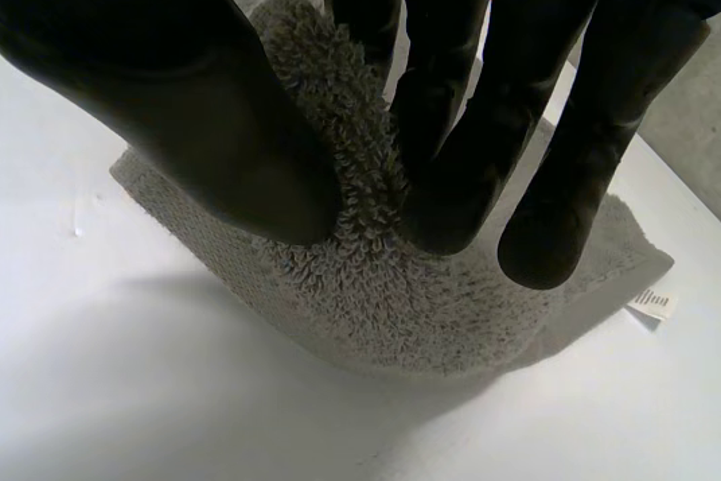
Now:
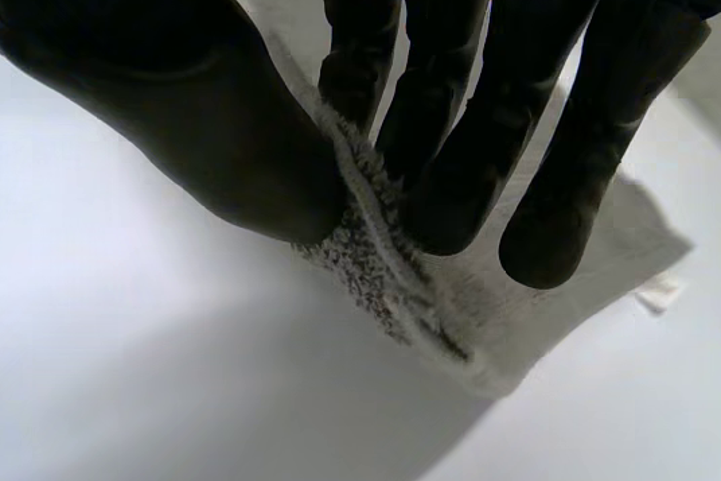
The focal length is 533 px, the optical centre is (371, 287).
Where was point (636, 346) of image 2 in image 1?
out of view
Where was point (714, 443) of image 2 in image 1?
out of view
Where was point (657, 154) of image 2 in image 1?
[712, 285]
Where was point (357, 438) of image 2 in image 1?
out of view
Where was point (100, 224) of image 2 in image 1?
[0, 415]
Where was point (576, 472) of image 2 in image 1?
out of view
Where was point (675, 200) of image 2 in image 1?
out of view
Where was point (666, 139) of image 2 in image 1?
[716, 267]
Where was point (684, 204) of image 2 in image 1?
out of view
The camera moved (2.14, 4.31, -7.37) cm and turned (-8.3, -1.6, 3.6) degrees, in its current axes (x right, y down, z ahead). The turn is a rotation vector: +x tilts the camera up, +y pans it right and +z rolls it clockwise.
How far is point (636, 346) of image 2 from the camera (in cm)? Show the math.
Same point in image 1: out of view, so can't triangulate
Depth ≈ 30.9 cm
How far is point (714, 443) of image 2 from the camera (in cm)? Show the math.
Same point in image 1: out of view, so can't triangulate
Depth ≈ 29.6 cm
